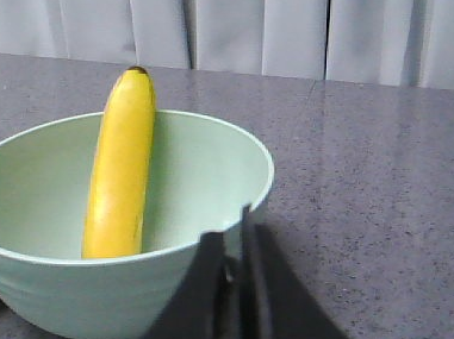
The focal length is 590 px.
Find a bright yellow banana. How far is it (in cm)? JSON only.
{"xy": [125, 139], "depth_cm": 42.2}
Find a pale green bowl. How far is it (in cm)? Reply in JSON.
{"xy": [19, 198], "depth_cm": 41.9}
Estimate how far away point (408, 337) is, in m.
0.370
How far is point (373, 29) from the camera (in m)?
0.790
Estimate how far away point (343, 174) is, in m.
0.569
